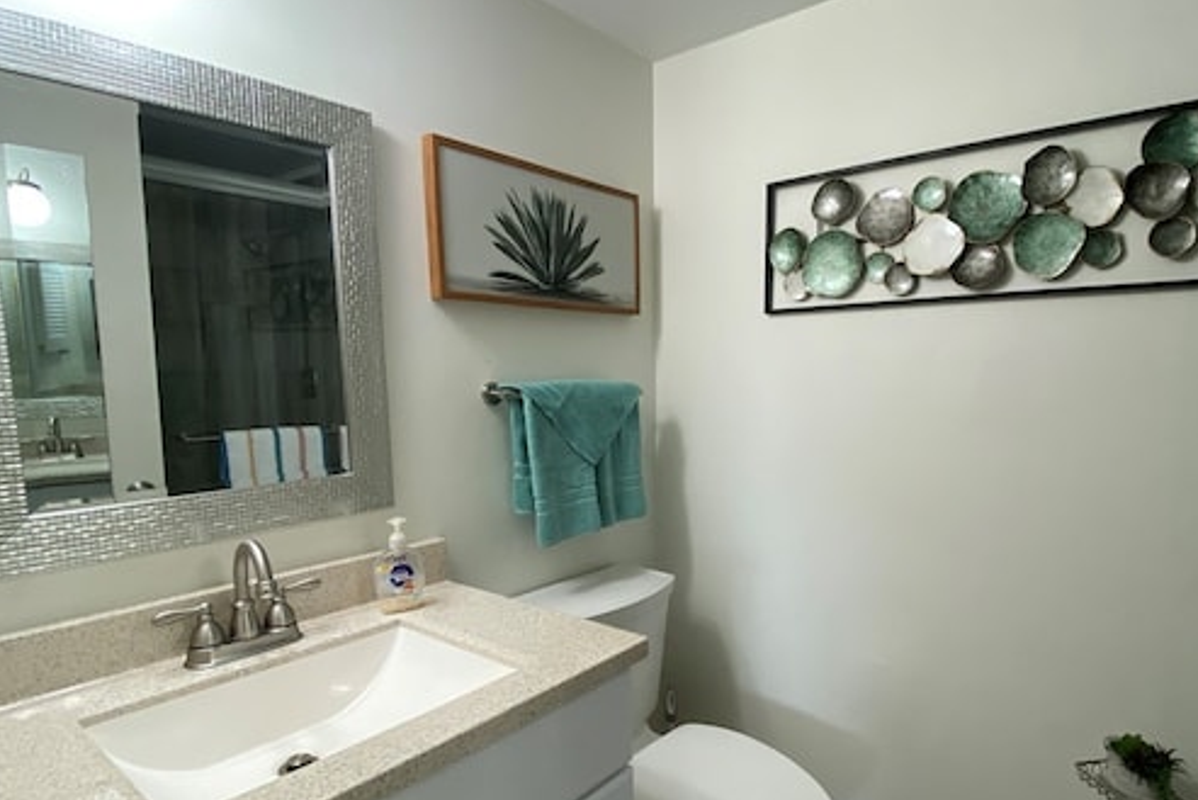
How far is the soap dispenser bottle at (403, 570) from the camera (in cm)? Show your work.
Opposite edges: (394, 516), (403, 611)
Physical span ≈ 17.5 cm
Span in pixels = √((403 − 394)² + (611 − 516)²) = 95 px
Focal length ≈ 680 px
Distance = focal length × physical span ÷ span in pixels = 680 × 17.5 ÷ 95 = 125.3 cm
